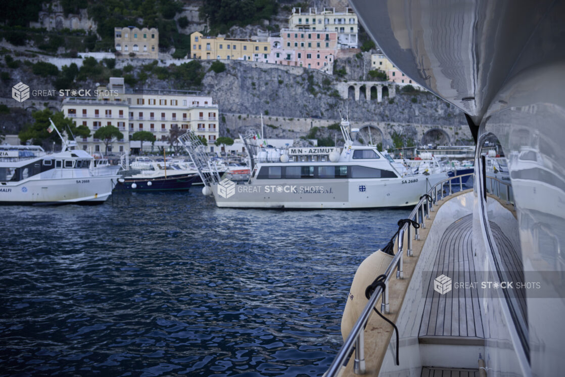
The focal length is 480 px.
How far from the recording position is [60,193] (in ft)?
79.0

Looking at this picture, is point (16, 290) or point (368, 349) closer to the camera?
point (368, 349)

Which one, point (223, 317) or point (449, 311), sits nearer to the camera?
point (449, 311)

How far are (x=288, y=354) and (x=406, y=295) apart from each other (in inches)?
113

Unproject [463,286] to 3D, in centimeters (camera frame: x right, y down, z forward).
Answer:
(218, 118, 574)

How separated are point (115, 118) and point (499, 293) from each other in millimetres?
64531

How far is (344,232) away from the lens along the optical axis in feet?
51.8

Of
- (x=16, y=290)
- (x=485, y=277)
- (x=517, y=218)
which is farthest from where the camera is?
(x=16, y=290)

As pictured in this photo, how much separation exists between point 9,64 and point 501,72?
82715mm

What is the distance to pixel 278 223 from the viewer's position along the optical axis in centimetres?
1794

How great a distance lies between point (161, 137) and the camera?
65.2 metres

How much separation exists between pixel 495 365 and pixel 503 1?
2.61 meters

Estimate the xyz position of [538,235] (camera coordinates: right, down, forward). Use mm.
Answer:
(914, 168, 1699)

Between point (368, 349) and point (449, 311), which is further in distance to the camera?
point (449, 311)

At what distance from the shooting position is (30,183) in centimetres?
2392

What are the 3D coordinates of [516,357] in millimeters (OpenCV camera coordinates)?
(1088, 784, 2215)

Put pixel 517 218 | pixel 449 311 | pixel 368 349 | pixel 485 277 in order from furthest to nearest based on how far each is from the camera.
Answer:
pixel 449 311, pixel 485 277, pixel 368 349, pixel 517 218

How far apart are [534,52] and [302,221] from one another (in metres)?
16.7

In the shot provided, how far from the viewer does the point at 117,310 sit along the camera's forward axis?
8125mm

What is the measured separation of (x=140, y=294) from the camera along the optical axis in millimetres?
9070

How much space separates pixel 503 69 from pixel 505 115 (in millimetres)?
367

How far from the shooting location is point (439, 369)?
14.3ft

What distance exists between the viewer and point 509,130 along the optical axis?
7.57 feet
